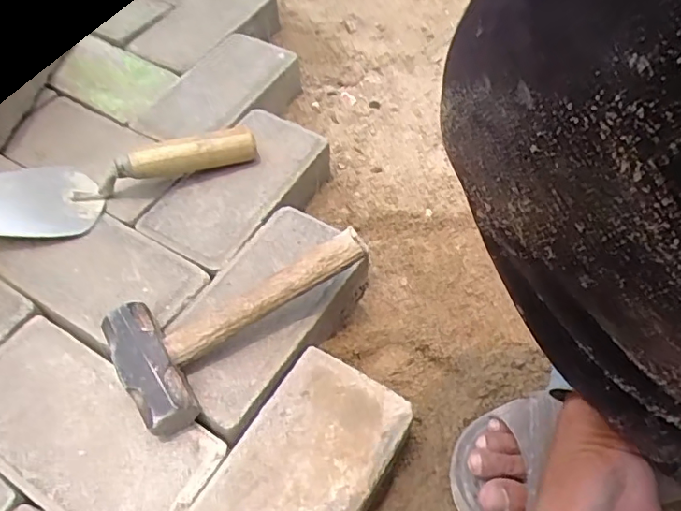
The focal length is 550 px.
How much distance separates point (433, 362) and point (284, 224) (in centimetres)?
19.2

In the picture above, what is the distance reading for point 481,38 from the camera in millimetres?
151

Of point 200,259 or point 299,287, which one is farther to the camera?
point 200,259

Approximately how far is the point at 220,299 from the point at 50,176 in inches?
8.79

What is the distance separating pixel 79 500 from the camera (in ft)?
1.268

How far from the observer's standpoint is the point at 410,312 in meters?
0.527

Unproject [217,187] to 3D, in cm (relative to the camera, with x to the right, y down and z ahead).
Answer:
(-12.3, -6.8, 54.6)

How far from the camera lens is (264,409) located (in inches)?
16.68

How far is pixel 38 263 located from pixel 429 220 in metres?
0.390

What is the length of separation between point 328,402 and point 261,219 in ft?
0.637

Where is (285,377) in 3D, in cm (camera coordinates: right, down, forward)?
(-4.4, 9.8, 43.9)

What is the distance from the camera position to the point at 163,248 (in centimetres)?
50.9

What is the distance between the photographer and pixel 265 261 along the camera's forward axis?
1.627ft

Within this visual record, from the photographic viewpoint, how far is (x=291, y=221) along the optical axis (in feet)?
1.725

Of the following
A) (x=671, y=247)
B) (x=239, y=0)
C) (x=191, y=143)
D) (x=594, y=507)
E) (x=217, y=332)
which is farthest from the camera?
(x=239, y=0)

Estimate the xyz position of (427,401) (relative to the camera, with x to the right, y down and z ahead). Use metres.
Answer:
(0.077, 0.130, 0.487)

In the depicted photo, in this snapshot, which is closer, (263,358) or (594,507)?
(594,507)

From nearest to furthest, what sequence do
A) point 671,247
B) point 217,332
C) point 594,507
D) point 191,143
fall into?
point 671,247 < point 594,507 < point 217,332 < point 191,143

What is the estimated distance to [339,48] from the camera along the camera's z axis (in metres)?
0.793

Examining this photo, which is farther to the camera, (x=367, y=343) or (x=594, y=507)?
(x=367, y=343)

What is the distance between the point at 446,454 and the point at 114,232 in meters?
0.364

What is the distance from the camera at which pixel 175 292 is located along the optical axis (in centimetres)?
48.1

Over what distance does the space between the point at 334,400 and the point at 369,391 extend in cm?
2.8
